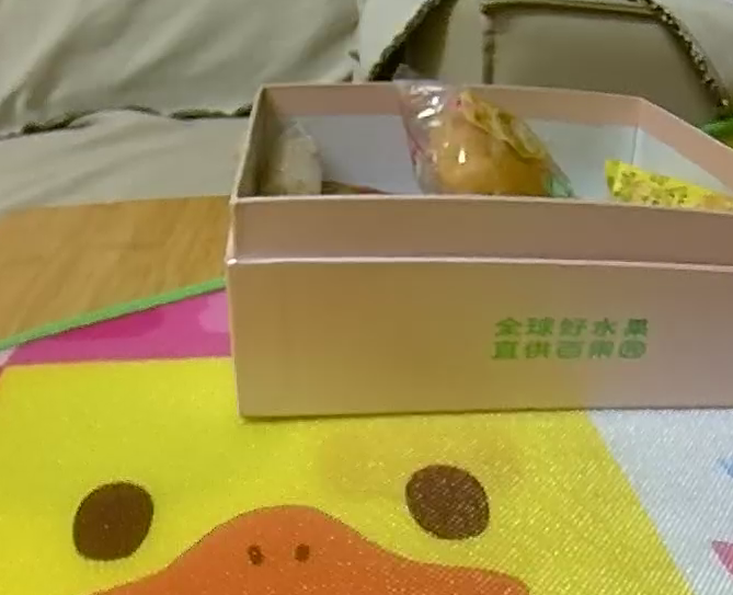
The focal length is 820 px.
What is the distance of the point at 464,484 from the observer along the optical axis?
0.708 ft

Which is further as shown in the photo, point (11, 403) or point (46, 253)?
point (46, 253)

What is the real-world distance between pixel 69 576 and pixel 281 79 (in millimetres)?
917

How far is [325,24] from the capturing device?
101.6 centimetres

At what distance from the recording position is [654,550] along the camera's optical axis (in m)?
0.191

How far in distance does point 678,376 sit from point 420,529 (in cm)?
10.5

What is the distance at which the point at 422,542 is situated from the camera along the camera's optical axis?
0.194 metres

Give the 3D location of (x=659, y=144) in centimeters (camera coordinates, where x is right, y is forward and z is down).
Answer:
(14.3, 38.6, -8.1)

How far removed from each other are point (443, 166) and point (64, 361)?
16.8cm

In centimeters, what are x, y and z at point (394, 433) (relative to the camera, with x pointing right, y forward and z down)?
(0.8, 23.7, 4.0)

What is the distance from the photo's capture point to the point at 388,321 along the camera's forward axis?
0.231 meters

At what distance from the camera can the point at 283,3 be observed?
1.009 meters

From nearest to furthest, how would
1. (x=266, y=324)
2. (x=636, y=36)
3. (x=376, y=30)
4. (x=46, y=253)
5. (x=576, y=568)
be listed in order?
1. (x=576, y=568)
2. (x=266, y=324)
3. (x=46, y=253)
4. (x=636, y=36)
5. (x=376, y=30)

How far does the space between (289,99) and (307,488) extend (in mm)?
229

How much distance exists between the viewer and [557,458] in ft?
0.744

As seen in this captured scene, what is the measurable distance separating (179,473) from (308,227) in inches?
3.00

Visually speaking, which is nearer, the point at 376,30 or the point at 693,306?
the point at 693,306

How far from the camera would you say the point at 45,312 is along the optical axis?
1.079 feet

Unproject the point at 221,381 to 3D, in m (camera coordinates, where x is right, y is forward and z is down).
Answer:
(-0.047, 0.264, 0.027)

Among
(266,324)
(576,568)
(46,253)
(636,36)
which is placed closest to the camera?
(576,568)

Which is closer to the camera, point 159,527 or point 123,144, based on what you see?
point 159,527

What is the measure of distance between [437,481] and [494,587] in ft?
0.140

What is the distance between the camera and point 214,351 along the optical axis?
28.3cm
